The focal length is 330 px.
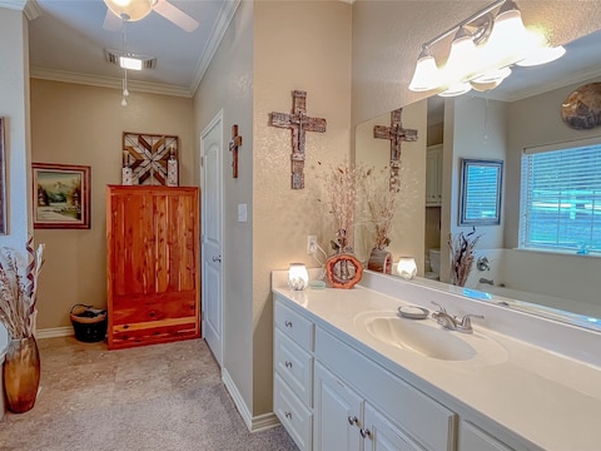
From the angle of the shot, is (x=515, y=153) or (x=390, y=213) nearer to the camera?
(x=515, y=153)

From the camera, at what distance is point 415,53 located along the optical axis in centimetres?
181

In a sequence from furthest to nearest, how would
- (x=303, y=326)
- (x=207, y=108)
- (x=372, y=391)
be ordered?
(x=207, y=108)
(x=303, y=326)
(x=372, y=391)

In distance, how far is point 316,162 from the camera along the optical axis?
83.4 inches

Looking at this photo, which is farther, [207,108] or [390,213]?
[207,108]

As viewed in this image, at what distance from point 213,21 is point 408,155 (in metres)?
1.76

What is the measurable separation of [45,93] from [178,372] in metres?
2.98

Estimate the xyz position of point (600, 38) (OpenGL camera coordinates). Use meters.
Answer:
(0.97, 0.61, -1.19)

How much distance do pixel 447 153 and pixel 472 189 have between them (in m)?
0.24

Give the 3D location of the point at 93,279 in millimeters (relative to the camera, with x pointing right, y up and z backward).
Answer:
(-2220, -582, -3295)

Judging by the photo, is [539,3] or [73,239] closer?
[539,3]

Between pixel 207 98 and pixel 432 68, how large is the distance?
81.6 inches

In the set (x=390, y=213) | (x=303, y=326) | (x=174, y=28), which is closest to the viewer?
(x=303, y=326)

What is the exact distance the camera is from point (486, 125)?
5.00 ft

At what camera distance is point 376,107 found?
2045 mm

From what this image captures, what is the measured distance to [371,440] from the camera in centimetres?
120

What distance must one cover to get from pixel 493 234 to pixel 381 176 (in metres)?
0.74

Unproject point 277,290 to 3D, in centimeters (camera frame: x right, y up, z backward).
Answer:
(-15, -39, -197)

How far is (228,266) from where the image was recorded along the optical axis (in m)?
2.45

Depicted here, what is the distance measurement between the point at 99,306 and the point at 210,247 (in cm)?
151

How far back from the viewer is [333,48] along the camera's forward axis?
2.17 m

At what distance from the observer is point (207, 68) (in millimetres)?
2951

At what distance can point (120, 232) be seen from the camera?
9.72ft
